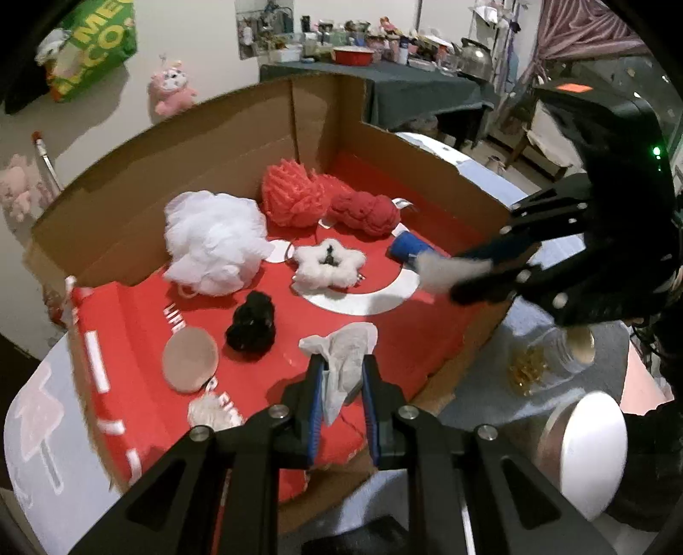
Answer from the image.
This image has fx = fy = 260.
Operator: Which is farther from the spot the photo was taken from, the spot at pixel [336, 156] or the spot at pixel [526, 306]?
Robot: The spot at pixel [336, 156].
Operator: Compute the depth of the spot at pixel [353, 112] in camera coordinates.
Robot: Approx. 9.9 in.
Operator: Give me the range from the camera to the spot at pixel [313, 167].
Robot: Approx. 11.6 in.
